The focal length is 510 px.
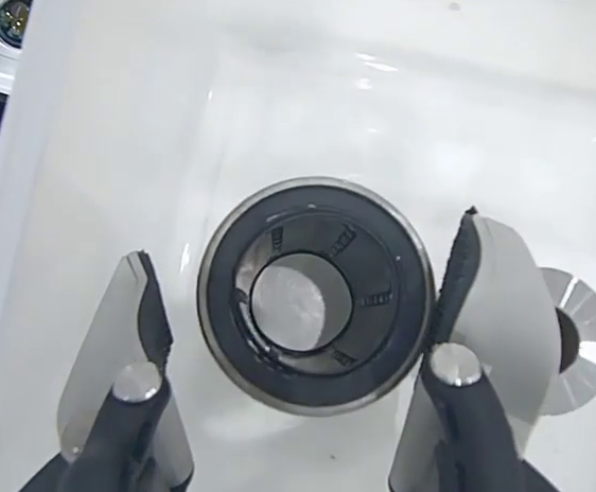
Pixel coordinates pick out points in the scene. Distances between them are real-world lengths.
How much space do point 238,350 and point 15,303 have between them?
0.042 metres

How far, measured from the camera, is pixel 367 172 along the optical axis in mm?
180

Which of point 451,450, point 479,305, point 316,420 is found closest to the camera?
point 451,450

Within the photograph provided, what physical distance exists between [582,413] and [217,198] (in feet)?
0.489

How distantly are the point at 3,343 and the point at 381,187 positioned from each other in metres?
0.126

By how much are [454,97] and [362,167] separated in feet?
0.145

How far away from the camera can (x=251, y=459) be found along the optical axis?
166 millimetres

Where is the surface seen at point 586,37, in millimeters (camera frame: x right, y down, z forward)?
(92, -67, 157)

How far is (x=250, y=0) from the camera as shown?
17.4cm

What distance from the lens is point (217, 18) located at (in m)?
0.182

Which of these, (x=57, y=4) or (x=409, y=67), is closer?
(x=57, y=4)

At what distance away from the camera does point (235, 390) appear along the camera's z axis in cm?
16.9

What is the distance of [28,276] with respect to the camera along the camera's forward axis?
0.096 meters

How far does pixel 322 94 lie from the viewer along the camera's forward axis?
18.3 cm

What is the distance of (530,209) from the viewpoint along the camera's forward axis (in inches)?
7.09

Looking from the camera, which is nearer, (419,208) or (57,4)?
(57,4)

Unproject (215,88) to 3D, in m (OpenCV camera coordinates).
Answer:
(-0.030, -0.056, 0.182)
